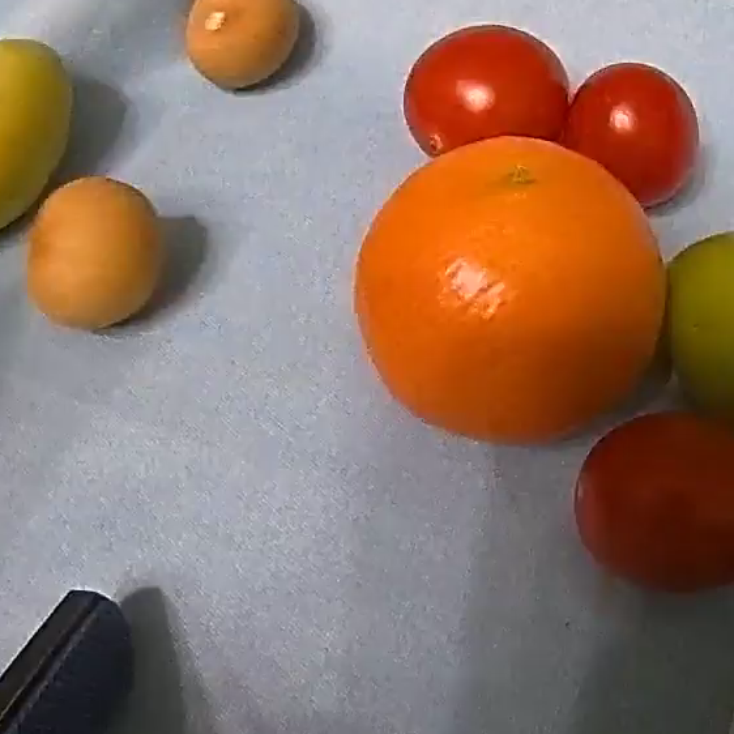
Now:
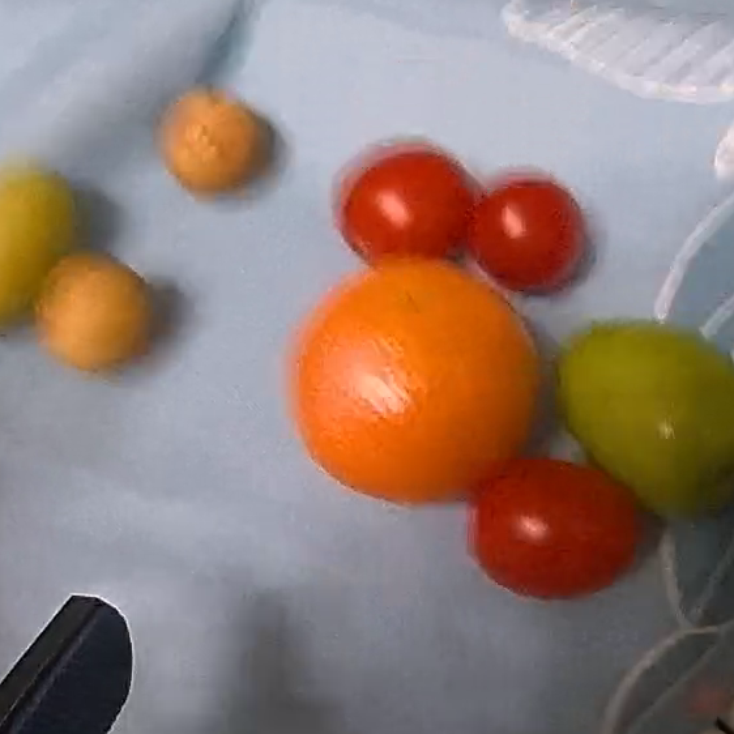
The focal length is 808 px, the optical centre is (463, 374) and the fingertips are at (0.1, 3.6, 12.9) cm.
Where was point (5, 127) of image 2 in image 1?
[10, 12]
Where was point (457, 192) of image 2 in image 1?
[551, 85]
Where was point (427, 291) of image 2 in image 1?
[538, 165]
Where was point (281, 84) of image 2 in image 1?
out of view
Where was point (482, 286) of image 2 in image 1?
[597, 171]
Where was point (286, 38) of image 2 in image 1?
out of view
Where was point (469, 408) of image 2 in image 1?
[587, 308]
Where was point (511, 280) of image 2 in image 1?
[621, 179]
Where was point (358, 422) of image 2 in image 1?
[451, 318]
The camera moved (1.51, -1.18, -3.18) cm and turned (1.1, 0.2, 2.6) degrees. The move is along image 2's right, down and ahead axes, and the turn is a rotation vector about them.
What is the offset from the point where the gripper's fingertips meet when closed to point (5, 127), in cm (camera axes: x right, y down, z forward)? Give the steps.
Match in image 1: (10, 12)
Lens distortion: too large to triangulate
Estimated depth ~ 19.7 cm
Right of the camera ~ -13.1 cm
Down from the camera ~ -7.1 cm
Offset = (right, down, depth) - fingertips = (-13.1, -7.1, 19.7) - (0.1, 3.6, 12.9) = (-13.2, -10.7, 6.8) cm
Between the fingers? no
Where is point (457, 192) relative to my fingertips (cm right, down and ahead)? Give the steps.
Match in image 1: (551, 85)
Lens distortion: too large to triangulate
Estimated depth ~ 17.5 cm
Right of the camera = (x - centre x) * depth / focal length = (457 - 463) * 17.5 / 808 = -0.1 cm
Down from the camera = (y - centre y) * depth / focal length = (192 - 374) * 17.5 / 808 = -3.9 cm
Offset = (right, down, depth) - fingertips = (-0.1, -3.9, 17.5) - (0.1, 3.6, 12.9) = (-0.2, -7.5, 4.6) cm
Between the fingers? no
